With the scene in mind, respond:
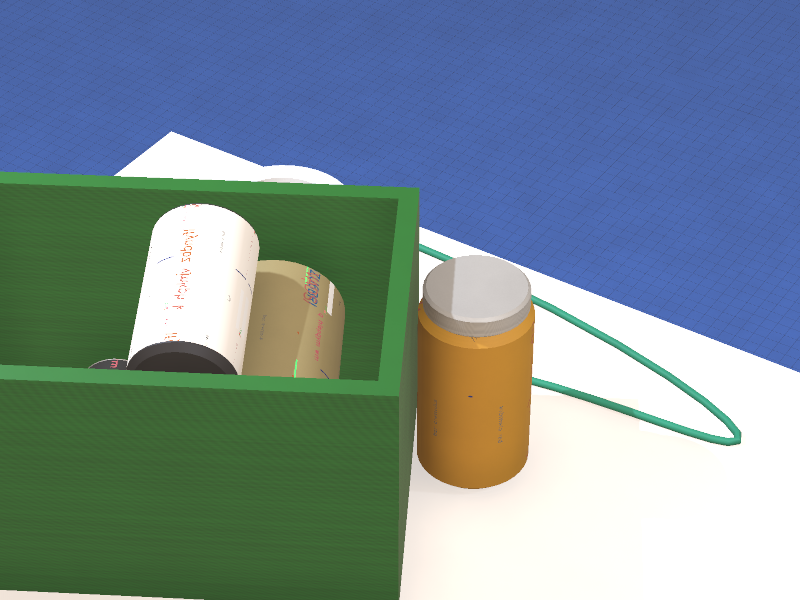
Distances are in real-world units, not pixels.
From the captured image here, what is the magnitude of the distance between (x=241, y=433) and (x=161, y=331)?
0.243 feet

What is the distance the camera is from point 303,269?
1.397 m

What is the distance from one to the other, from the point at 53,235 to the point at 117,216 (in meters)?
0.046

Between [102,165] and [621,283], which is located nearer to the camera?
[621,283]

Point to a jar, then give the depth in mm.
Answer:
(474,371), 1367 mm

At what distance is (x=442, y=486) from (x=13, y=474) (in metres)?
0.286

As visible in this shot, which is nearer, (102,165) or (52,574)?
(52,574)

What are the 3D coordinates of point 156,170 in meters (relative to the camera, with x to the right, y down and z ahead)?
(-0.186, -0.099, 1.714)

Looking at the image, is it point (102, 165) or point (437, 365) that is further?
point (102, 165)

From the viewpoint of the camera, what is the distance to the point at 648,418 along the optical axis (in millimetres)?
1483

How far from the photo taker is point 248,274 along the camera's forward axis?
133.7 centimetres

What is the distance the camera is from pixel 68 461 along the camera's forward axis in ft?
4.250

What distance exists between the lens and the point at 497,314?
135.0 cm

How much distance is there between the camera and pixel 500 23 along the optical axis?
3.324m

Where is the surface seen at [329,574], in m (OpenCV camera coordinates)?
(-0.042, 0.164, 1.339)

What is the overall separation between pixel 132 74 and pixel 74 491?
6.439 ft

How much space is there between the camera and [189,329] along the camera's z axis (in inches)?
50.28

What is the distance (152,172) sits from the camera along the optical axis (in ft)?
5.615
